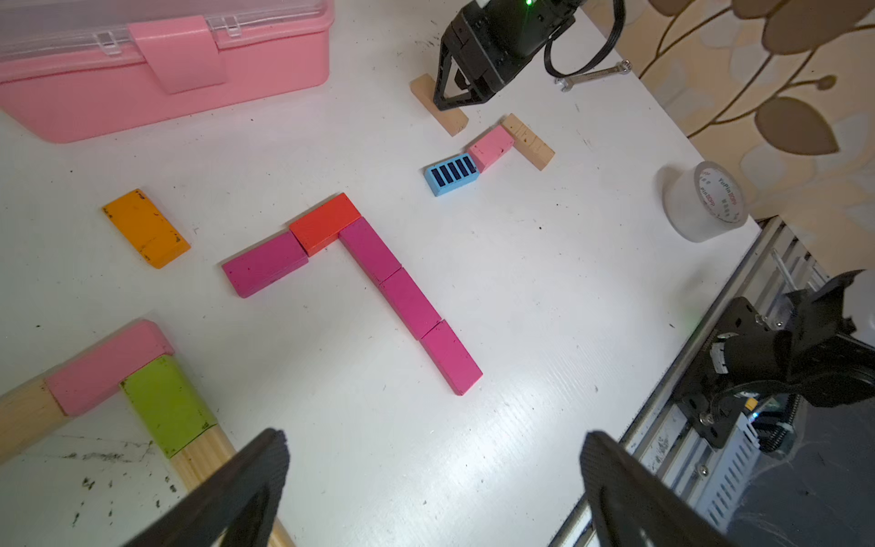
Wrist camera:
<question>Do I correct left or right to get aligned with the magenta block at (265, 263)?</question>
<answer>Left.</answer>
<question>How much left-right adjustment before the fingers are lined up with the angled plain wood block at (528, 141)? A rough figure will do. Spell it out.</question>
<answer>Right by eleven centimetres.</answer>
<question>Estimate the straight-line distance from the gripper tips to the red block at (325, 223). A rough figure will do. Spell it out.</question>
<answer>Twenty-three centimetres.</answer>
<question>How much must you move, and which ways, to put your fingers on the orange flat block at (146, 227)? A rough figure will do. Spell it out.</question>
<answer>Left by twenty-three centimetres, up by one centimetre, forward by seventeen centimetres.</answer>
<question>Does the lime green block at (166, 402) lie on the left-hand or right-hand side of the gripper?</question>
<answer>Left.</answer>
<question>I'm the arm. In my wrist camera, how far is the angled plain wood block at (528, 141) above or below where I'm pointing? A rough figure will do. Spell it out.</question>
<answer>Up by five centimetres.</answer>
<question>What is the depth value of the lime green block at (166, 402)? A rough figure will do. Spell it out.</question>
<answer>Twenty-one centimetres.</answer>
<question>Estimate how far the light pink block at (109, 367) sits to the left or right of the gripper tips. A rough figure will do. Spell it out.</question>
<answer>Left by twenty-two centimetres.</answer>
